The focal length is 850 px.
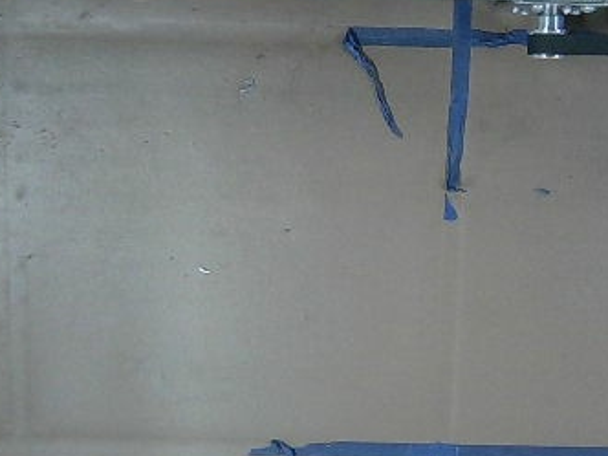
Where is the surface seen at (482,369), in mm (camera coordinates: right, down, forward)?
(103, 82, 492)

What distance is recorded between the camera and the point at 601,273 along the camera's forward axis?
0.48 meters

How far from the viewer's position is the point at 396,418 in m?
0.50

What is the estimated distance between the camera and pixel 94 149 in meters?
0.48

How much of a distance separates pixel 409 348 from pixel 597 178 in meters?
0.14

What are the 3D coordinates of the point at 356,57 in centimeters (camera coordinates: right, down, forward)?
(2.9, -9.4, 46.5)

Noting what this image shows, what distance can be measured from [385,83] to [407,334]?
5.67 inches

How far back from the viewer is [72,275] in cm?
49.6

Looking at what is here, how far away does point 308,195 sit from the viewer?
0.48 meters

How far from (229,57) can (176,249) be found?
0.370 ft

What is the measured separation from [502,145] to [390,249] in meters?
0.09

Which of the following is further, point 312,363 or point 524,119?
point 312,363

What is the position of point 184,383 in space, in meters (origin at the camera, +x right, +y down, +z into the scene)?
(-0.069, 0.090, 0.503)

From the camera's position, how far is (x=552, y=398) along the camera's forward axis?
0.49 metres

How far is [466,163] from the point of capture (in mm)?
472

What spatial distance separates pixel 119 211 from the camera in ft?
1.60

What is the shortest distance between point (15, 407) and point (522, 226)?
31.1cm

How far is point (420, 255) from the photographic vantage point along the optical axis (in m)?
0.48

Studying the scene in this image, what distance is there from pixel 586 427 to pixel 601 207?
0.13 meters
